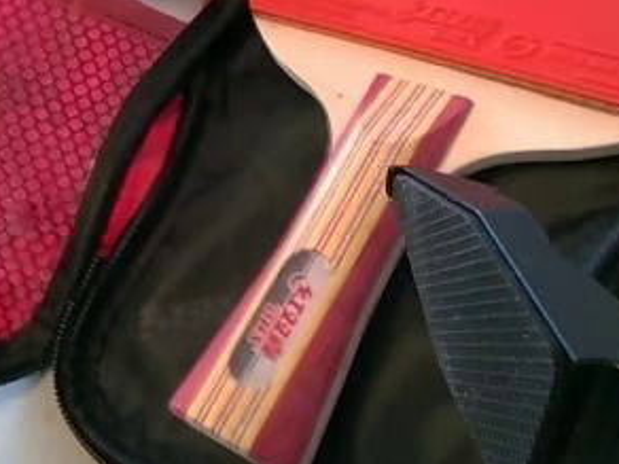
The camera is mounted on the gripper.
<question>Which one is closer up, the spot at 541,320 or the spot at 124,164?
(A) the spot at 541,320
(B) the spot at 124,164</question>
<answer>(A) the spot at 541,320</answer>
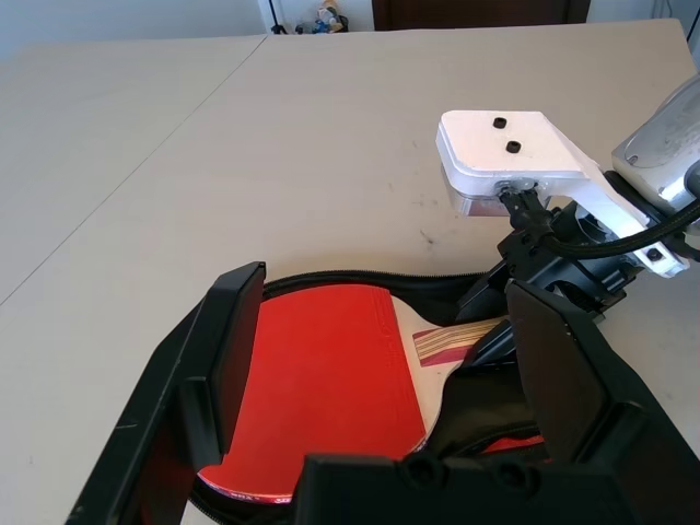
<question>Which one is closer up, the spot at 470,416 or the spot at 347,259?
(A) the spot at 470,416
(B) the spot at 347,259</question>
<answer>(A) the spot at 470,416</answer>
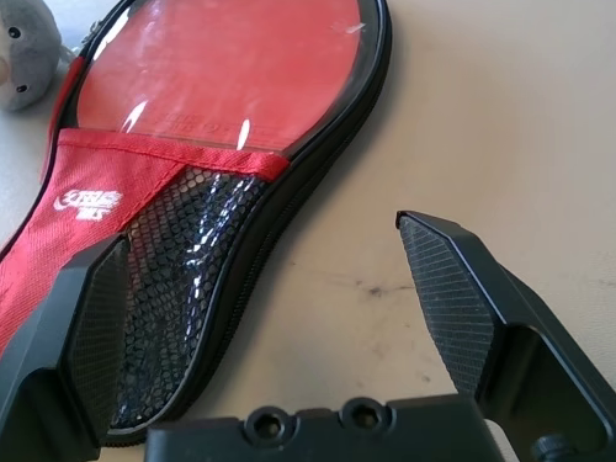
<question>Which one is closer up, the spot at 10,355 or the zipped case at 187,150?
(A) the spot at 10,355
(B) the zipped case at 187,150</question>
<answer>(A) the spot at 10,355</answer>
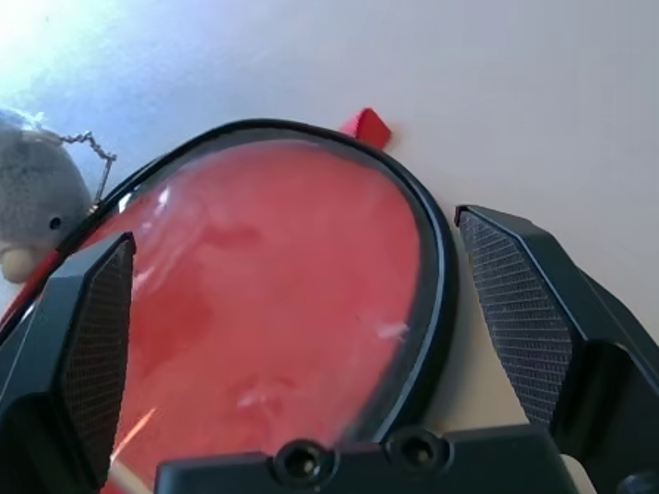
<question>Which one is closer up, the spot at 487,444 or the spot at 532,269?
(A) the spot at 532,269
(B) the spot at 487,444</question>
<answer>(B) the spot at 487,444</answer>
